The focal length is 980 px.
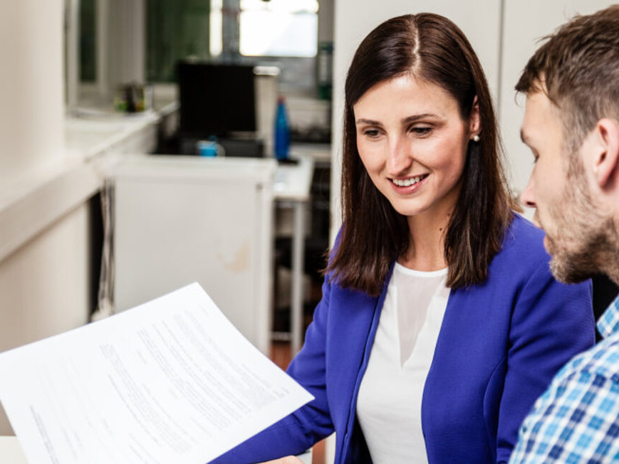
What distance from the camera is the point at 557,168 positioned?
86 cm

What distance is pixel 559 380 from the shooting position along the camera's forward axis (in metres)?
0.71

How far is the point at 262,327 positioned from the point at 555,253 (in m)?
2.69

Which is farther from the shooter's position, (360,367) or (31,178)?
(31,178)

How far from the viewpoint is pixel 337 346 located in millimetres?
1341

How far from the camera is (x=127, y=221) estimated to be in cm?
351

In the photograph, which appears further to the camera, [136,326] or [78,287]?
[78,287]

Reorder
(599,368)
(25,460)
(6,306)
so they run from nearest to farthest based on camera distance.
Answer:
(599,368) → (25,460) → (6,306)

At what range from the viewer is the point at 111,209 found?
3567 millimetres

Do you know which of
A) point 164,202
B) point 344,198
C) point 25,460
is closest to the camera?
point 25,460

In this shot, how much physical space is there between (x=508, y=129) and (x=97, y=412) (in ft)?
4.82

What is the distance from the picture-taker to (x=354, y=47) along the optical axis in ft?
7.35

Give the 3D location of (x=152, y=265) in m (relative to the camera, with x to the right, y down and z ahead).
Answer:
(-0.56, 0.12, 3.51)

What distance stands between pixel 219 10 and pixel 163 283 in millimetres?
3298

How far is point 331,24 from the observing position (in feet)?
20.4

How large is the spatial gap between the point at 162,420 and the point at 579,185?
50 centimetres

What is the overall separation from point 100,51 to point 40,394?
4.86 m

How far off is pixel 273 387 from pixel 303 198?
112 inches

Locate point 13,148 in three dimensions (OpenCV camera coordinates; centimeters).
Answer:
(-82, -23, 274)

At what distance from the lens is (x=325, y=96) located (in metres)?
6.24

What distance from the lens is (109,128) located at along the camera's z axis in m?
4.35

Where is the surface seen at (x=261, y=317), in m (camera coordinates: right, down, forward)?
(-0.17, 0.30, 3.49)
